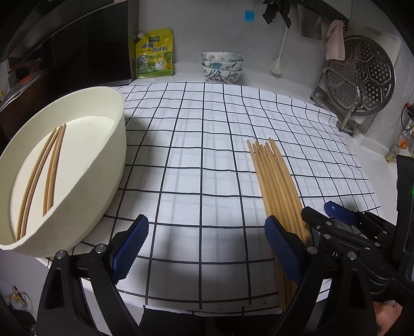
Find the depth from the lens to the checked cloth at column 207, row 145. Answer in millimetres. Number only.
234
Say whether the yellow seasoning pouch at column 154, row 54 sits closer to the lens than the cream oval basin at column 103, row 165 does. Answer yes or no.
no
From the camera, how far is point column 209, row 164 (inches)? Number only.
8.3
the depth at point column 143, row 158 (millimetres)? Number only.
205
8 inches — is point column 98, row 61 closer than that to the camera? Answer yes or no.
no
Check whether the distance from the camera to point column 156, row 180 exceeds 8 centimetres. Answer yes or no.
yes
